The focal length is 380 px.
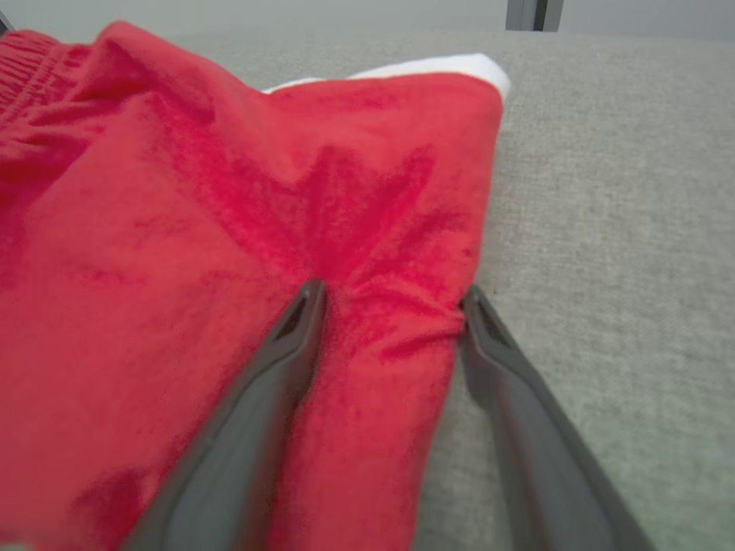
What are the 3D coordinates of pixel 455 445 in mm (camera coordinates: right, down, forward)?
(18, 36, 78)

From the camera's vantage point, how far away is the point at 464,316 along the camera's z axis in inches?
3.53

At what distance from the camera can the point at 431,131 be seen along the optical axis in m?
0.10

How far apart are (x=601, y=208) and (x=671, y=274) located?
0.03m

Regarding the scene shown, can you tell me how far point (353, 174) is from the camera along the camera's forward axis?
0.324 ft

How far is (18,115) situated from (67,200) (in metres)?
0.04

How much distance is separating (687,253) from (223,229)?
0.13m

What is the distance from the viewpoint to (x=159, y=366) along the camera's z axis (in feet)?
0.30

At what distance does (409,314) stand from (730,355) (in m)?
0.07

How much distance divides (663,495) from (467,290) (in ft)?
0.19

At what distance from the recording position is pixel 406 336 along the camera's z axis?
8.6cm

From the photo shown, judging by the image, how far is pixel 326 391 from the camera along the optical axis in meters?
0.08

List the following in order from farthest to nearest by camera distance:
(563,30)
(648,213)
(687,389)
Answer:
(563,30)
(648,213)
(687,389)

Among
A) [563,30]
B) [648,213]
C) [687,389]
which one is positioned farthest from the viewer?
[563,30]

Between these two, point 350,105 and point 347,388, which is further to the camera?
point 350,105

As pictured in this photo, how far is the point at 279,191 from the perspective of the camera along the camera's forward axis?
0.10 m

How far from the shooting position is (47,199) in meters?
0.12

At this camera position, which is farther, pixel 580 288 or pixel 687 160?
pixel 687 160

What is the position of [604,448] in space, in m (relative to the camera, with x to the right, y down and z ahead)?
(0.048, 0.035, 0.072)

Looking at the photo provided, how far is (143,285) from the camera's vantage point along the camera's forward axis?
0.10m

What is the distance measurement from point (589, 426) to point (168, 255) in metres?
0.11

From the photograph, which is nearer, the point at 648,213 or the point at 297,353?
the point at 297,353

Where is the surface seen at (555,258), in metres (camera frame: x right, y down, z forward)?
(0.052, -0.005, 0.100)
